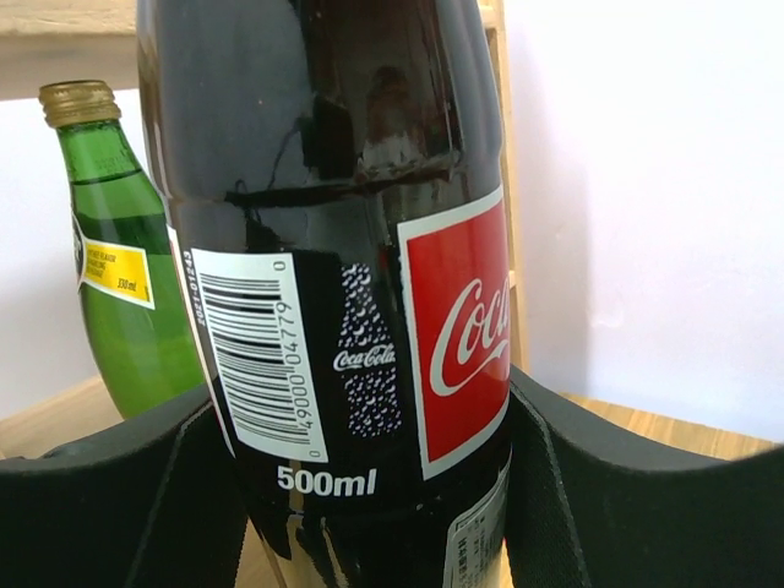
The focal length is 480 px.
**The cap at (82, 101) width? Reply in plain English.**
Probably around 1.6 centimetres.

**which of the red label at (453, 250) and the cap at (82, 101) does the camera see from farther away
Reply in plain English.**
Farther: the cap

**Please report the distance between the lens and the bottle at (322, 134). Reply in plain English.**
I'd say 6.1 centimetres.

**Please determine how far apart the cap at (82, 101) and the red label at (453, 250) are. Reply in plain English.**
About 19.9 centimetres apart.

